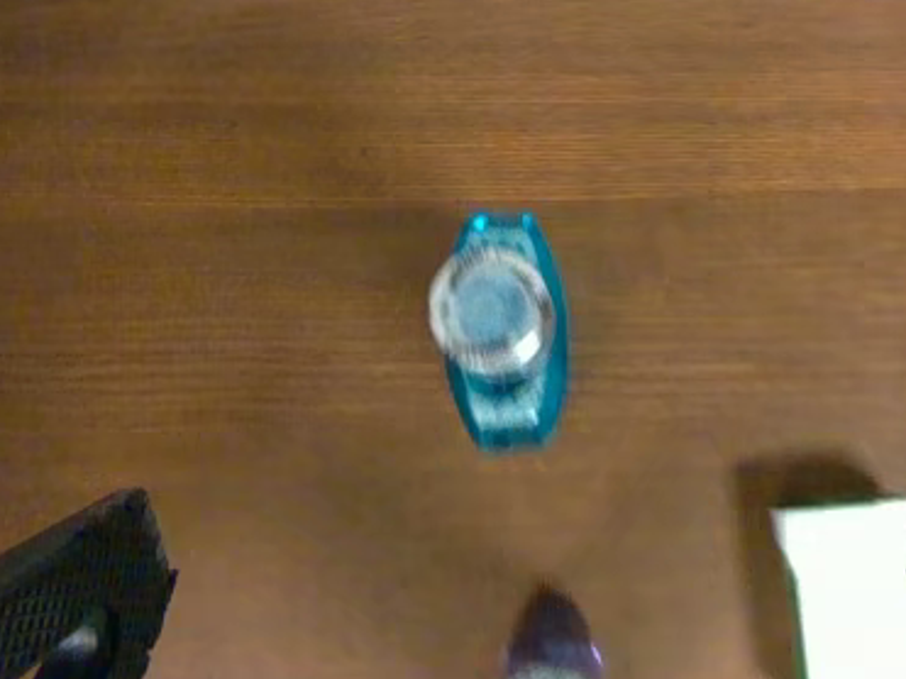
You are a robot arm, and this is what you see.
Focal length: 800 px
The teal Listerine mouthwash bottle at (494, 299) — how far ahead of the fingertips along the approach axis? Roughly is fine. Say it as you would aloud.
Eleven centimetres.
Relative to the TCP, is the teal Listerine mouthwash bottle at (494, 299) off to the right? Write 1 for yes and 0 for no.
0
